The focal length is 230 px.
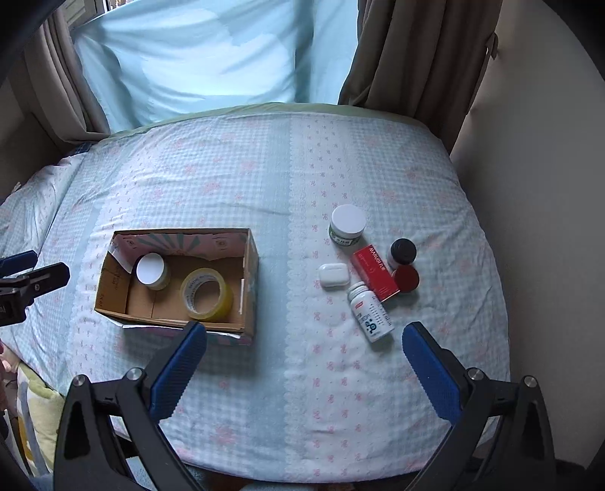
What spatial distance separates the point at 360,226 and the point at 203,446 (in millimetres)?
519

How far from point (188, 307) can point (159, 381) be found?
0.346m

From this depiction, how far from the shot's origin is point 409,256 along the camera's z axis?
0.411m

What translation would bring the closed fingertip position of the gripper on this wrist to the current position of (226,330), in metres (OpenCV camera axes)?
(-0.109, 0.066, 0.176)

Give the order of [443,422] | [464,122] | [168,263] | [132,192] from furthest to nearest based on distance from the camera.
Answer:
[464,122]
[132,192]
[168,263]
[443,422]

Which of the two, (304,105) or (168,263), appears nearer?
(168,263)

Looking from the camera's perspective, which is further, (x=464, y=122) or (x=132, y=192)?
(x=464, y=122)

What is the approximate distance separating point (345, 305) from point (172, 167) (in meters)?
0.597

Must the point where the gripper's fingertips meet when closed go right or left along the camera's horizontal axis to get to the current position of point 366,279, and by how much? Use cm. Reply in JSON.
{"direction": "right", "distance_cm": 11.6}

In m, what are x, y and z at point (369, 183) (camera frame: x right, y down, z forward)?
(0.164, -0.184, 0.533)

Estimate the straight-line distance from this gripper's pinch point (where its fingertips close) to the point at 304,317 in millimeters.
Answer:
291

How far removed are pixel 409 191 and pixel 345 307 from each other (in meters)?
0.339

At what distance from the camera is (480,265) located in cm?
44.1

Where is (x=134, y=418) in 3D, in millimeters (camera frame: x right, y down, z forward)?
(-51, 49, 43)

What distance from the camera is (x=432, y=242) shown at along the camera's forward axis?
46.4 centimetres

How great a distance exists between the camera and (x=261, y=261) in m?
0.456

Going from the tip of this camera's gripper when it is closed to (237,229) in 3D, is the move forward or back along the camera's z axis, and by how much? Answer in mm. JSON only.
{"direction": "forward", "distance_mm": 243}

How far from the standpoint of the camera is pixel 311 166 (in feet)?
1.813

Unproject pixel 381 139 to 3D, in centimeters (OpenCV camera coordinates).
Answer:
(23.7, -35.8, 60.5)

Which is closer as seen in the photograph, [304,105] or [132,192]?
[132,192]

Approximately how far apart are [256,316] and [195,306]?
0.123m

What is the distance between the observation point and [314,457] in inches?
11.44

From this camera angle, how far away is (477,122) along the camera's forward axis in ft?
1.824

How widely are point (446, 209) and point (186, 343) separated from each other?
62.2cm

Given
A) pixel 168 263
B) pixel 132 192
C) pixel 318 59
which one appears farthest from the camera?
pixel 318 59

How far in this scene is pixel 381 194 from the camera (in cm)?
52.0

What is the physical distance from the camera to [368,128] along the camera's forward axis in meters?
0.625
